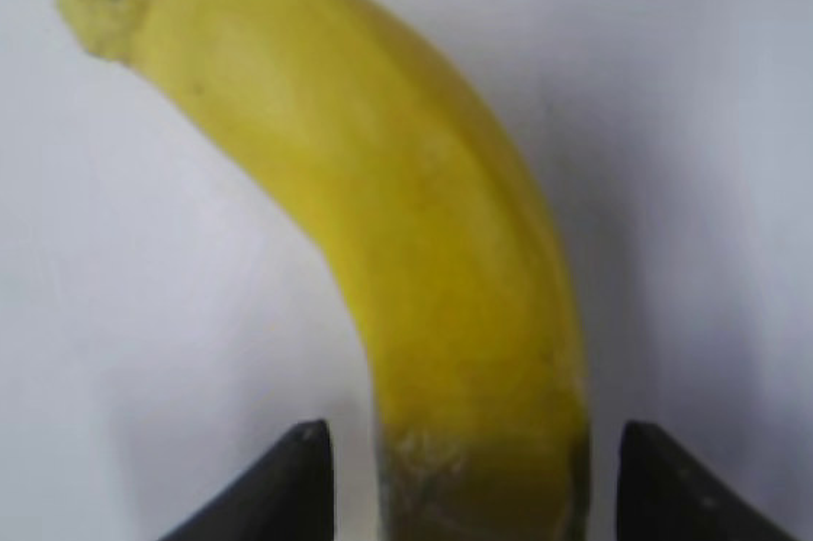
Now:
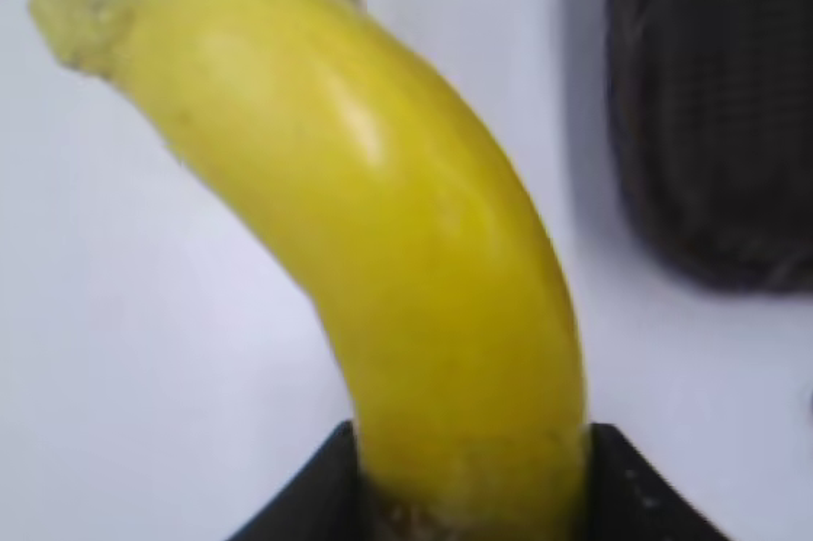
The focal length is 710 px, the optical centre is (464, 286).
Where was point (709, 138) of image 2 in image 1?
out of view
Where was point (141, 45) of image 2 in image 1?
moved
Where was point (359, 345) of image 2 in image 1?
moved
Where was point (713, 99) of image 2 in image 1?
out of view
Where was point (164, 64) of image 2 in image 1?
moved
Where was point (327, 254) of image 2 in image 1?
moved
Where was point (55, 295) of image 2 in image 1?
out of view
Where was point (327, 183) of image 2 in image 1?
moved
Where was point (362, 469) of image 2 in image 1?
on the gripper
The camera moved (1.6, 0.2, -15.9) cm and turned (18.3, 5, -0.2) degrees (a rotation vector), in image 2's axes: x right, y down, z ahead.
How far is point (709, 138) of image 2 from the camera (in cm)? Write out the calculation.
Match in image 1: out of view, so can't triangulate
Estimated depth ≈ 29.3 cm
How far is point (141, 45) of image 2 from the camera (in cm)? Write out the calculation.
Match in image 1: it moved, so can't triangulate
Estimated depth ≈ 8.8 cm
